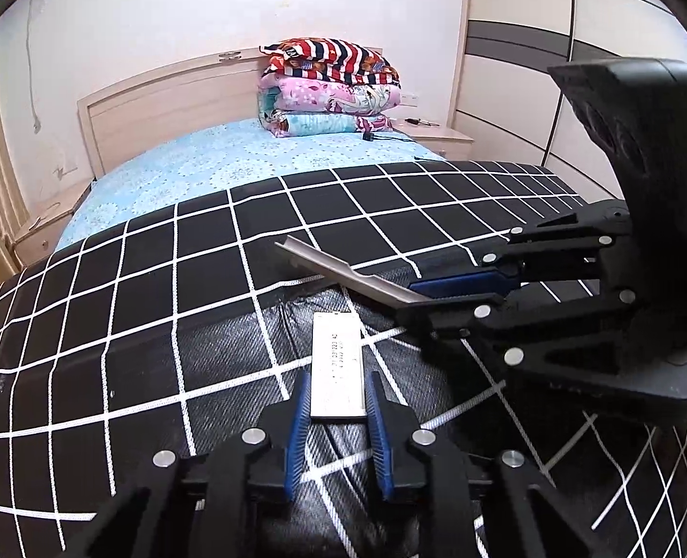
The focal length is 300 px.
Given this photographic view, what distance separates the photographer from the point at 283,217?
0.720ft

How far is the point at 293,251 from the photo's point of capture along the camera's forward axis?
16.9 centimetres

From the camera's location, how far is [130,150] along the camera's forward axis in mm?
1219

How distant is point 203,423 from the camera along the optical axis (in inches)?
4.32

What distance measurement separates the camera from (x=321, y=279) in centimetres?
17.5

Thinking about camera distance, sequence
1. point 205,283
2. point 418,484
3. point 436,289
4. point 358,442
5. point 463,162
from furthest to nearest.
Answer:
point 463,162
point 205,283
point 436,289
point 358,442
point 418,484

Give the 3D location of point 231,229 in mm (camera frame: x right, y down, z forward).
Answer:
(-82, -38, 207)

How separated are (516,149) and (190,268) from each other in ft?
6.514

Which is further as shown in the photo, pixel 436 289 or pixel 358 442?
pixel 436 289

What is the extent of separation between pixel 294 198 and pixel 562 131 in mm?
1764

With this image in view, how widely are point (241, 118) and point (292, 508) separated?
1.767 metres

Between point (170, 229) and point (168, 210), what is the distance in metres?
0.029

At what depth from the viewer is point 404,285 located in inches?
6.89

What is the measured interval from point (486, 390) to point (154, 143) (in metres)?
1.797

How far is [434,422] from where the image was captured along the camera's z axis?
11.7cm

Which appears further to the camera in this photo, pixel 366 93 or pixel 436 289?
pixel 366 93

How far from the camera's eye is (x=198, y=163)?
102.2 centimetres

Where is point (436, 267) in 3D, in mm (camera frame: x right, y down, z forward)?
(61, -8, 189)

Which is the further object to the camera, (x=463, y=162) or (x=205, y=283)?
(x=463, y=162)

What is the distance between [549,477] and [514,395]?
50 mm

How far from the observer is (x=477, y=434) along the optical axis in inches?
4.43

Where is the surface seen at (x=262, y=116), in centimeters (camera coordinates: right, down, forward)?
(-42.7, -89.1, 138.8)

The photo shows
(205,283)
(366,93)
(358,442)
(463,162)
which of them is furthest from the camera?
(366,93)
